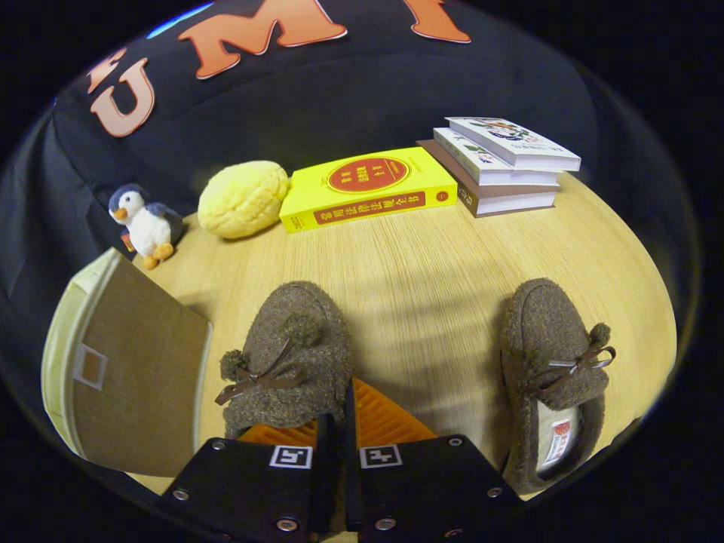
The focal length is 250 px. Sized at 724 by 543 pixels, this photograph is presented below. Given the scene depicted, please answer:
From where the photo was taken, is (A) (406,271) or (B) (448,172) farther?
(B) (448,172)

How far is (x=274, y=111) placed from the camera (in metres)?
0.439

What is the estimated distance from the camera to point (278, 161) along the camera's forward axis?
56.4cm

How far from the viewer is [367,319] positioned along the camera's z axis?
0.809 ft

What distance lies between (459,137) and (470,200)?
0.609 feet

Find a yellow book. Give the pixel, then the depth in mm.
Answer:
(368, 188), 350 mm

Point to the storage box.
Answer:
(130, 369)

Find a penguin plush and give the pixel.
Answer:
(143,223)

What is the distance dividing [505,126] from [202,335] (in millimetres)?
652

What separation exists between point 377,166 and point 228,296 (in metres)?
0.344

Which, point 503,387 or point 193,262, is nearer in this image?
point 503,387

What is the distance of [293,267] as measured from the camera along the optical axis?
0.322 metres

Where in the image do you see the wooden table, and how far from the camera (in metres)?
[421, 256], 0.290 metres

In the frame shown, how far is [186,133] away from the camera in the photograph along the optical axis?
0.446m

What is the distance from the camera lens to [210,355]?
0.820 feet

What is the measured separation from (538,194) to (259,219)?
0.438m

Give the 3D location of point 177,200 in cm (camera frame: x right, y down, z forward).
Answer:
(-63.5, -29.6, 65.9)

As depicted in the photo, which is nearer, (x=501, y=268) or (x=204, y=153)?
(x=501, y=268)

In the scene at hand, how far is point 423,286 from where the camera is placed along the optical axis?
0.856ft

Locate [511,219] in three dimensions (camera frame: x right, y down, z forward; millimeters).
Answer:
(218, -88, 306)

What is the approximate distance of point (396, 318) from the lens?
24.0 centimetres

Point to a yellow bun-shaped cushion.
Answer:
[242, 198]
